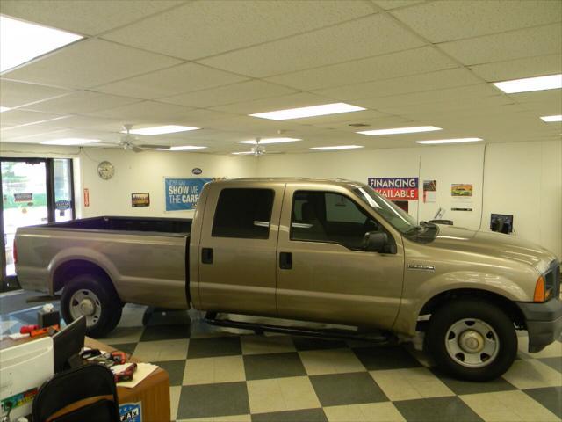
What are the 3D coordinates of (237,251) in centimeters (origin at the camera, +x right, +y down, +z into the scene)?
(-42, 39, 371)

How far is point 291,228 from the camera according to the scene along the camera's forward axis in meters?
3.64

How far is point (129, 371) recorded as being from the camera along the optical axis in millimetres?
2027

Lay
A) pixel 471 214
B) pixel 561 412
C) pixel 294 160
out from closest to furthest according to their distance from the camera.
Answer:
pixel 561 412 → pixel 471 214 → pixel 294 160

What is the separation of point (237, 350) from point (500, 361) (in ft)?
7.81

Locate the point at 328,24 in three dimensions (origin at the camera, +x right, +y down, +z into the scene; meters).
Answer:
(0.24, -0.93, 1.92)

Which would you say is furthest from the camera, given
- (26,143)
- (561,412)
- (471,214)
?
(471,214)

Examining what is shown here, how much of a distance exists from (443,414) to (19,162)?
7.96m

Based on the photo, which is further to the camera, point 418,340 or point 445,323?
point 418,340

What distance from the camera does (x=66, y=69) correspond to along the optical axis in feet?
8.76

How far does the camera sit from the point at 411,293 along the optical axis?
10.8ft

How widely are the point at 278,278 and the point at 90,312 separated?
86.2 inches

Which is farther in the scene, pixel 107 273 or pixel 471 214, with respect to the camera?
pixel 471 214

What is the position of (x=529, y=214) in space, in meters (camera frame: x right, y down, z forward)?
(5.19, 0.06, 8.09)

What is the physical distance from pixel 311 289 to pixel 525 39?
2.42 m

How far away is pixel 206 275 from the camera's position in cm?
380

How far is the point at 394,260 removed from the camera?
11.0ft

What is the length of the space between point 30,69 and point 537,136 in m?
7.93

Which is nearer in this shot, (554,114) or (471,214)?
(554,114)

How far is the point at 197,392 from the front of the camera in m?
3.15

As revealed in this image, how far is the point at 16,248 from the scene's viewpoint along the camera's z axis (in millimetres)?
4426

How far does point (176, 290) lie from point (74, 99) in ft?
6.78

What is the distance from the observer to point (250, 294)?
12.1ft
